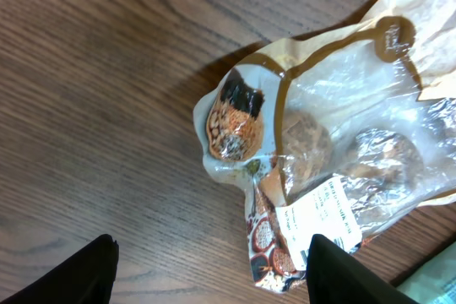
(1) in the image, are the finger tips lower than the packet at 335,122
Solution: Yes.
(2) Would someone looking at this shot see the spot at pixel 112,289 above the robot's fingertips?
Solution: No.
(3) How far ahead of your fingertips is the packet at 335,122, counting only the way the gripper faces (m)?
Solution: Around 0.063 metres to go.
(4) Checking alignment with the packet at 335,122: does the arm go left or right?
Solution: Right, I think.
